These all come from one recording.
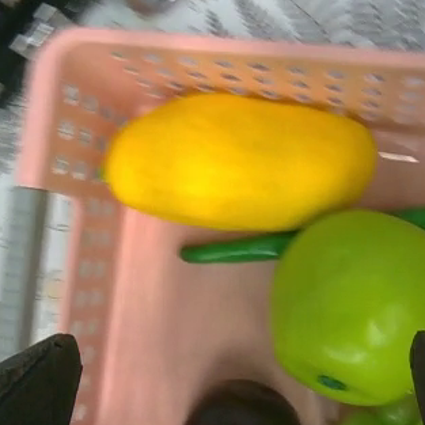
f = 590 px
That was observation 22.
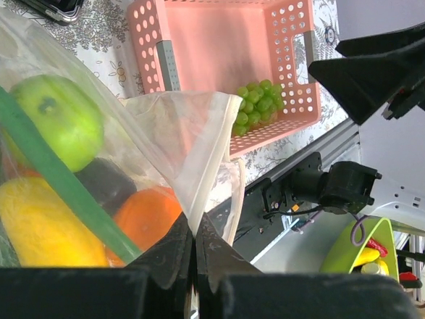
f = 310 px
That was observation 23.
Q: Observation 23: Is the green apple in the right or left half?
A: Left.
